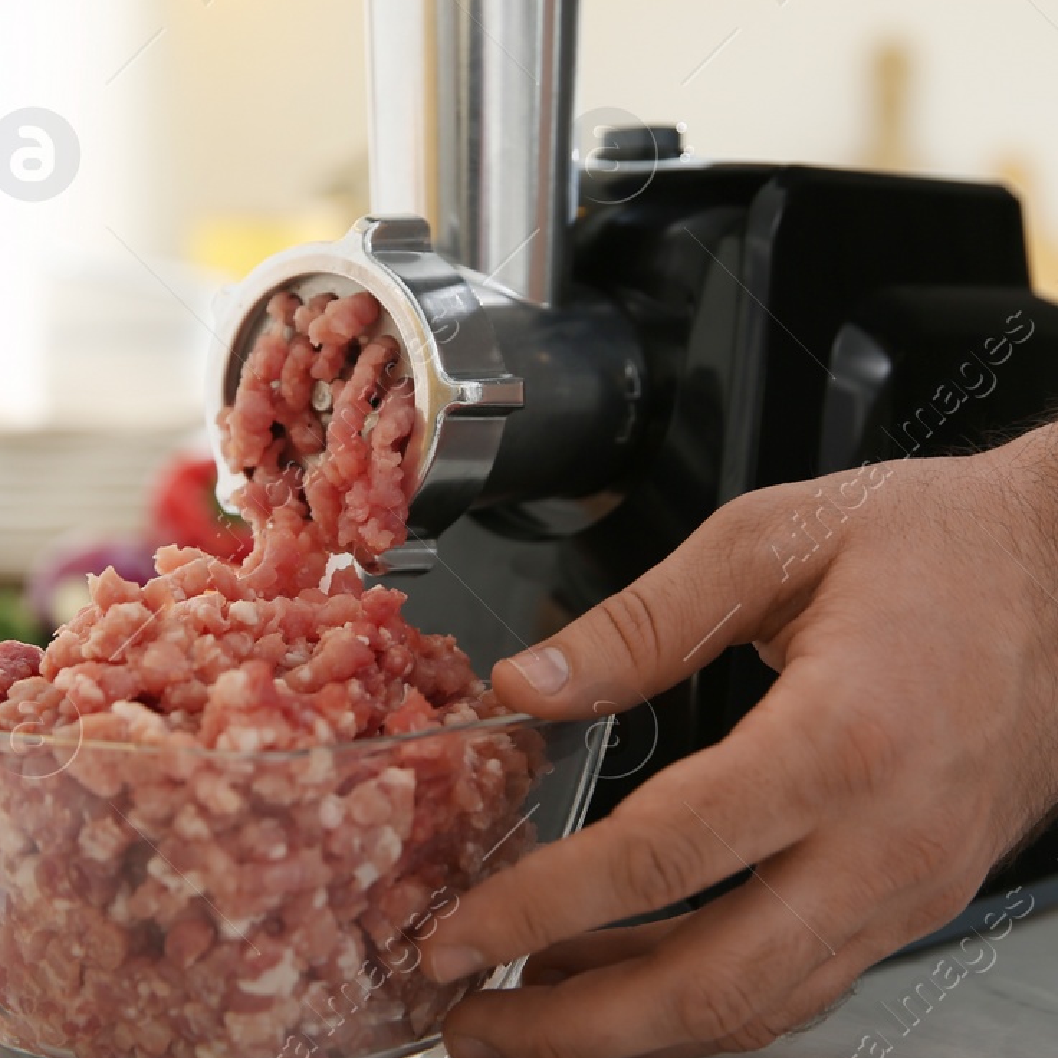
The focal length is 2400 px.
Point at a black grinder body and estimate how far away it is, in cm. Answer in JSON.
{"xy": [797, 400], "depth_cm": 76.4}
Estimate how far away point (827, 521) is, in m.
0.654
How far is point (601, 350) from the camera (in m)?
0.769
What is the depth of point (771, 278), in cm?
76.2
